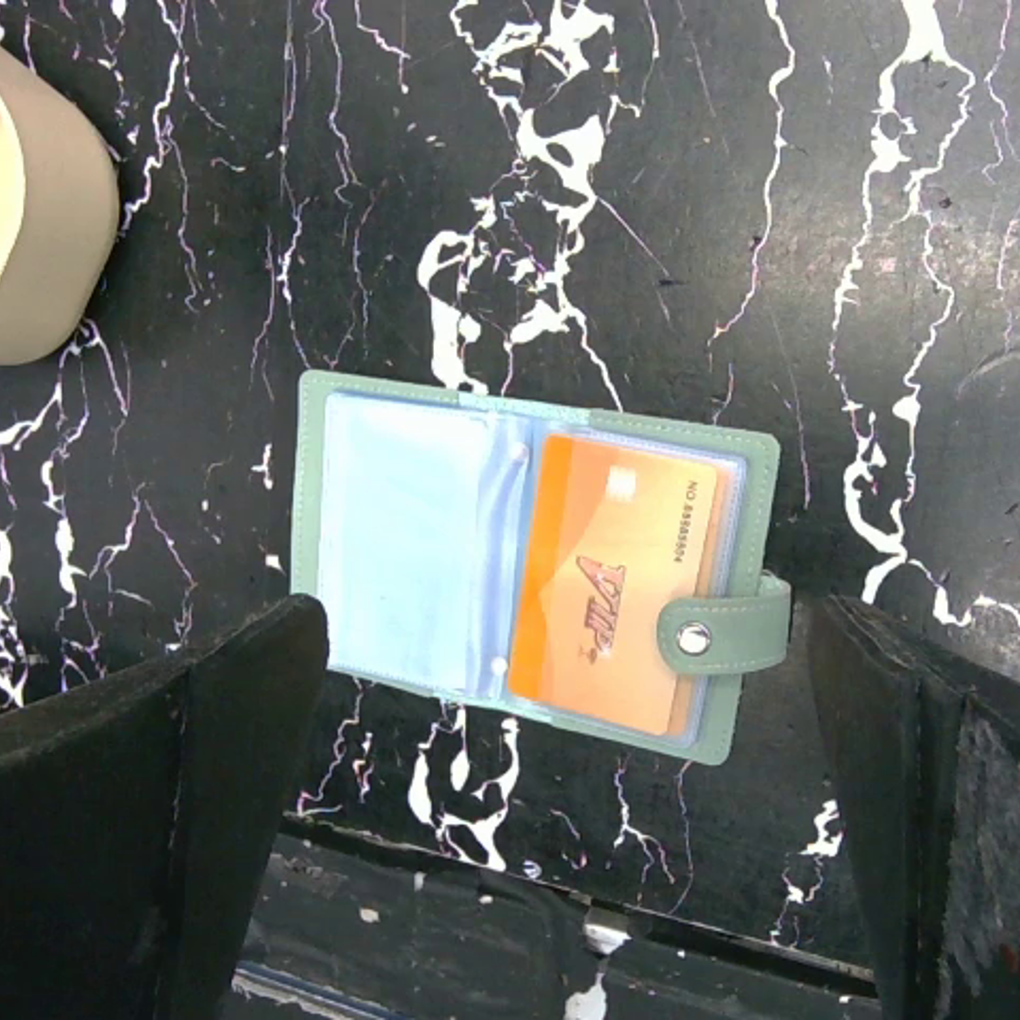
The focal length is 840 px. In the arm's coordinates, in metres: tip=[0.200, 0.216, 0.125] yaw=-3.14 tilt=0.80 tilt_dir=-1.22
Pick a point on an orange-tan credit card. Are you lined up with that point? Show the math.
Orange-tan credit card: pixel (621, 515)
Spot straight below the gripper: (689, 527)
Error right in the picture ≈ -0.020 m
Error up in the picture ≈ 0.003 m
Picture right, in the arm's axes = (cos(yaw), sin(yaw)) = (cos(-3.14), sin(-3.14)) = (-1.000, -0.002)
Picture up, in the arm's axes = (-sin(yaw), cos(yaw)) = (0.002, -1.000)
Move = error right * picture right + error up * picture up = -0.020 * (-1.000, -0.002) + 0.003 * (0.002, -1.000) = (0.020, -0.003) m
Target = tip + move = (0.200, 0.216) + (0.020, -0.003) = (0.220, 0.213) m
Distance to move = sqrt(0.020^2 + (-0.003)^2) = 0.02022 m
Lined up (within 0.02 m)? 0.02022 >= 0.02, so no
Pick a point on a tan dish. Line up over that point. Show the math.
Tan dish: pixel (22, 171)
Spot straight below the gripper: (689, 527)
Error right in the picture ≈ -0.203 m
Error up in the picture ≈ 0.105 m
Picture right, in the arm's axes = (cos(yaw), sin(yaw)) = (cos(-3.14), sin(-3.14)) = (-1.000, -0.002)
Picture up, in the arm's axes = (-sin(yaw), cos(yaw)) = (0.002, -1.000)
Move = error right * picture right + error up * picture up = -0.203 * (-1.000, -0.002) + 0.105 * (0.002, -1.000) = (0.203, -0.105) m
Target = tip + move = (0.200, 0.216) + (0.203, -0.105) = (0.403, 0.111) m
Distance to move = sqrt(0.203^2 + (-0.105)^2) = 0.229 m
Lined up to begin with (within 0.02 m)? 0.229 >= 0.02, so no
